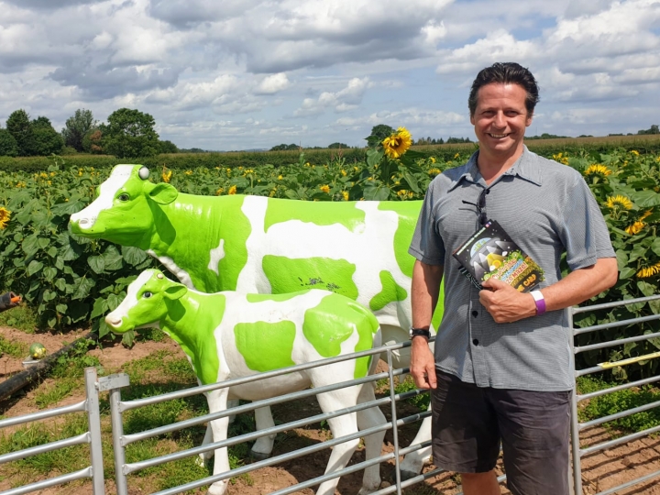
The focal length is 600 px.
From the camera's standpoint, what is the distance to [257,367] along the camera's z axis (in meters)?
3.82

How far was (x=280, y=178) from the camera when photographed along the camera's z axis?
11.1m

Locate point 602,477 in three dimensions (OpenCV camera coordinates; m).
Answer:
(2.03, 1.71, 4.53)

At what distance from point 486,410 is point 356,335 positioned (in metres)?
1.09

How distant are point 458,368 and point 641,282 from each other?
4.16m

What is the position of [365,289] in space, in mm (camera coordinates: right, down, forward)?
(245, 290, 4199)

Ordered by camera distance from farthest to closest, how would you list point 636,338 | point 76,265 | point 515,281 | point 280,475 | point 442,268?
point 76,265, point 280,475, point 636,338, point 442,268, point 515,281

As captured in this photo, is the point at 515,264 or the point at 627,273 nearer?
the point at 515,264

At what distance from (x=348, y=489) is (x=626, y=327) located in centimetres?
367

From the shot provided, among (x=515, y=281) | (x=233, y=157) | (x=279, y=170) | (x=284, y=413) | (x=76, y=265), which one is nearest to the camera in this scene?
(x=515, y=281)

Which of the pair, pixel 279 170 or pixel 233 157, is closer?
pixel 279 170

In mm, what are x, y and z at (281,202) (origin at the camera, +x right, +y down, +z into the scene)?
(-371, -350, 4629)

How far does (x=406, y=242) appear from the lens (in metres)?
4.26

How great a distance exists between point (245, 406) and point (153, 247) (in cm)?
221

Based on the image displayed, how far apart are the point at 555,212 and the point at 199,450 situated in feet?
5.95

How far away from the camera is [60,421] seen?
541cm

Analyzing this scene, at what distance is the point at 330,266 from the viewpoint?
4212 mm

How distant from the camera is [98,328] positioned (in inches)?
300

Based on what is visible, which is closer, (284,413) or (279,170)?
(284,413)

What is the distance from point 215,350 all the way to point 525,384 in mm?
2091

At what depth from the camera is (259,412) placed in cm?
476

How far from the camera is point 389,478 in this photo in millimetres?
4521

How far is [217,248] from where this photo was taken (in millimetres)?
4519
